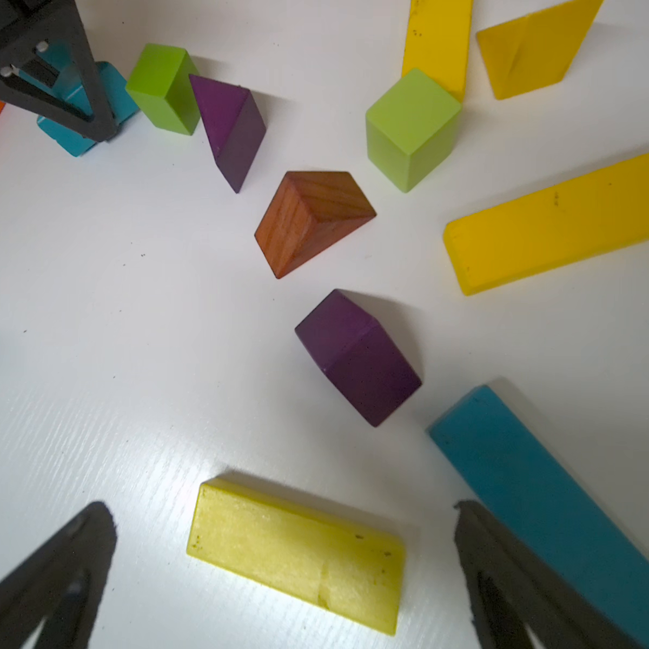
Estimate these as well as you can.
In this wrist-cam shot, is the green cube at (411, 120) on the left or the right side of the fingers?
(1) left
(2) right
(2)
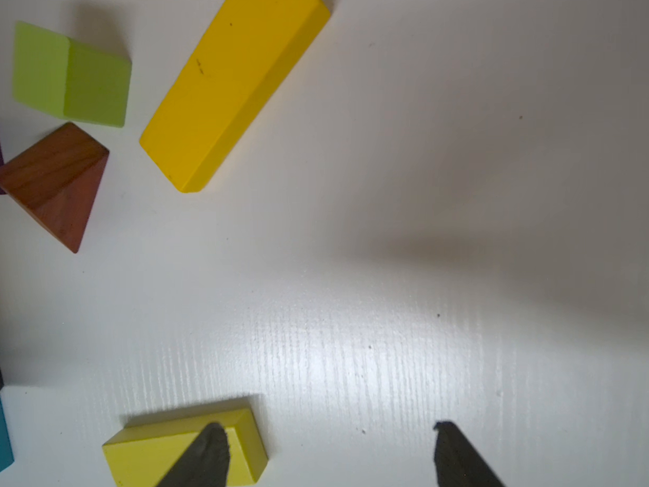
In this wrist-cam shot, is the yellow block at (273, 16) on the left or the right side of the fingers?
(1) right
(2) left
(2)
